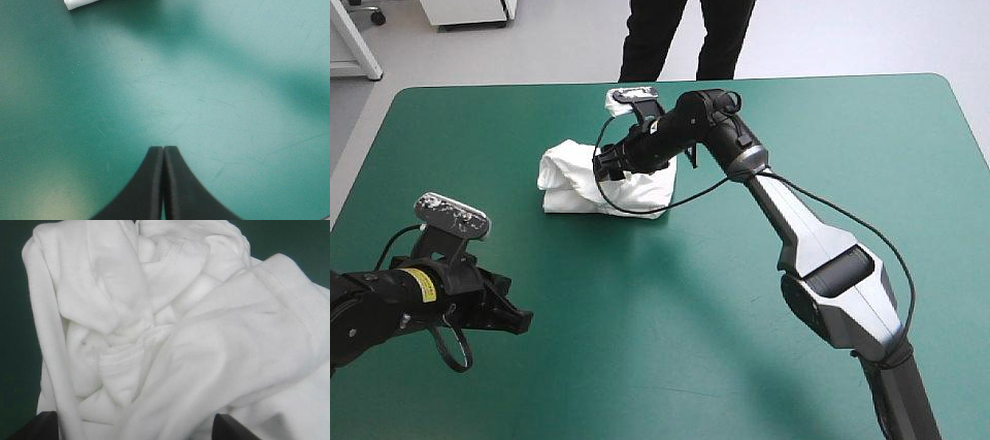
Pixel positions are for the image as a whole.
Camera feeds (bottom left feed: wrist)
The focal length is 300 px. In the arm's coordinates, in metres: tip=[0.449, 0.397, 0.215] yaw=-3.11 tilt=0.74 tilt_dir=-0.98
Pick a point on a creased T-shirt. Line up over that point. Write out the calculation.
Creased T-shirt: pixel (144, 337)
Where the gripper would land: (142, 434)
Gap right in the picture ≈ -0.006 m
Gap up in the picture ≈ 0.048 m
Picture right, in the arm's axes = (cos(yaw), sin(yaw)) = (cos(-3.11), sin(-3.11)) = (-1.000, -0.032)
Picture up, in the arm's axes = (-sin(yaw), cos(yaw)) = (0.032, -1.000)
Move = gap right · picture right + gap up · picture up = -0.006 · (-1.000, -0.032) + 0.048 · (0.032, -1.000) = (0.008, -0.048) m
Goal = tip + move = (0.449, 0.397) + (0.008, -0.048) = (0.457, 0.349) m
Distance to move = √(0.008² + (-0.048)²) = 0.049 m
Lined up already (within 0.02 m)? 0.049 ≥ 0.02, so no
